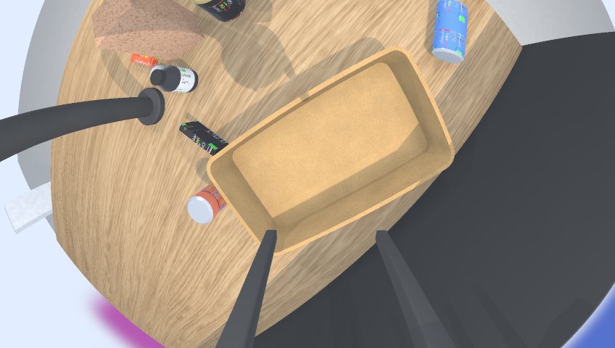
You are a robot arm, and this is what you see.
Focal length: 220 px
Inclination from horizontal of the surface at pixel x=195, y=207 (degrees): 0
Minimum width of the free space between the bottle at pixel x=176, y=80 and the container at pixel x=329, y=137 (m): 0.157
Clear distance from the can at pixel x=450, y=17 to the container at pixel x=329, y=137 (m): 0.084
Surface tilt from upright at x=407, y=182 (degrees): 1
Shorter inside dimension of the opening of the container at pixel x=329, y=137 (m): 0.196
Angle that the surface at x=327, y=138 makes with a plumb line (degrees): 90
